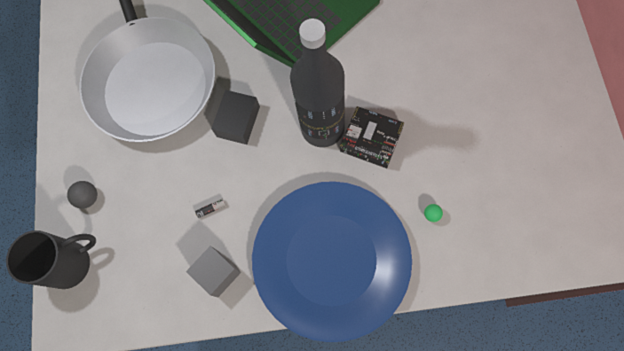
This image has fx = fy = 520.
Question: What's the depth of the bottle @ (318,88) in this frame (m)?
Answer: 0.686

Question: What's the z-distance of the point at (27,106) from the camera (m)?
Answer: 1.883

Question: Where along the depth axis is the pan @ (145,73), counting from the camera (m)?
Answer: 0.940

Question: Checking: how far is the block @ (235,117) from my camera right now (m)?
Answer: 0.865

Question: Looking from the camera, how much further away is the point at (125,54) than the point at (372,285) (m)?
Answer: 0.148

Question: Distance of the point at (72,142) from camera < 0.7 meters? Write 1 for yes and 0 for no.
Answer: 0

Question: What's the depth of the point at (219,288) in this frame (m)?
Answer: 0.787

